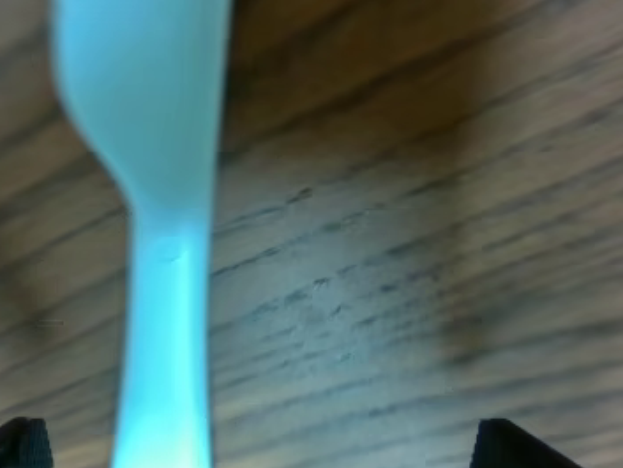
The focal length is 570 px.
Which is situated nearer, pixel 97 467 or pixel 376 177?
pixel 376 177

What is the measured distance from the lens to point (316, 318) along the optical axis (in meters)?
0.102

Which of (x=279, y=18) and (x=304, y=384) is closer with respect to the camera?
(x=279, y=18)

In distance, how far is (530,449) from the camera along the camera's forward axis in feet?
0.268

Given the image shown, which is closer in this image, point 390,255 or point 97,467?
point 390,255

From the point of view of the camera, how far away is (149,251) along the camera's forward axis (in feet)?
0.303

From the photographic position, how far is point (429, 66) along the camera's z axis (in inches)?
3.21

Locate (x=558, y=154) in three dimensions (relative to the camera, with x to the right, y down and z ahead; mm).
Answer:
(36, -12, 89)

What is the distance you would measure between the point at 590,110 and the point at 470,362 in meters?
0.049

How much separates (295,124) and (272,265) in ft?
0.080

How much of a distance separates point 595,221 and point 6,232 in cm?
9.5

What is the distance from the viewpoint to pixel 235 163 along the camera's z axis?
8.6 cm

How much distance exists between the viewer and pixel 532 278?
101 mm

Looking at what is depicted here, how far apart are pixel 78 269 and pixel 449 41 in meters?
0.068

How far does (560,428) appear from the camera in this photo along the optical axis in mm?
119

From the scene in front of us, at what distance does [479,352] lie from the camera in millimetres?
108

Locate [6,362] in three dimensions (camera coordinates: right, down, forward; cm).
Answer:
(-5.8, 2.4, 10.3)

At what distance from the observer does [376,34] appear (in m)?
0.079

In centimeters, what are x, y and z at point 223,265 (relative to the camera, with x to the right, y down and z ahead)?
(-1.5, 0.5, 9.5)

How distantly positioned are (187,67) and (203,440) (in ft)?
0.247

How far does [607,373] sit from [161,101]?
0.094 m
